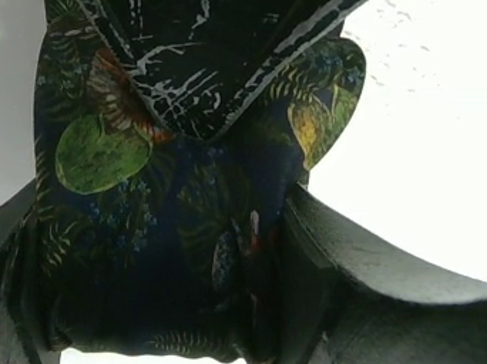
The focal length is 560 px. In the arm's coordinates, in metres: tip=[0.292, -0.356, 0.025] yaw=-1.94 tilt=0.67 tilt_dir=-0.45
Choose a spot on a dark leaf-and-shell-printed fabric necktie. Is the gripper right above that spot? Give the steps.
Dark leaf-and-shell-printed fabric necktie: at (154, 222)
Where the gripper would land: (164, 170)
Error right in the picture ≈ -0.004 m
Error up in the picture ≈ 0.005 m (as if seen from straight overhead; perspective puts the point's pixel below the landing spot)
Picture right, in the arm's axes = (cos(yaw), sin(yaw)) = (cos(-1.94), sin(-1.94)) = (-0.361, -0.933)
Picture up, in the arm's axes = (-sin(yaw), cos(yaw)) = (0.933, -0.361)
Move = error right · picture right + error up · picture up = -0.004 · (-0.361, -0.933) + 0.005 · (0.933, -0.361) = (0.006, 0.002) m
Goal = tip + move = (0.292, -0.356) + (0.006, 0.002) = (0.298, -0.354) m
Distance to move = √(0.006² + 0.002²) = 0.006 m
Lined up (within 0.02 m)? 0.006 < 0.02, so yes
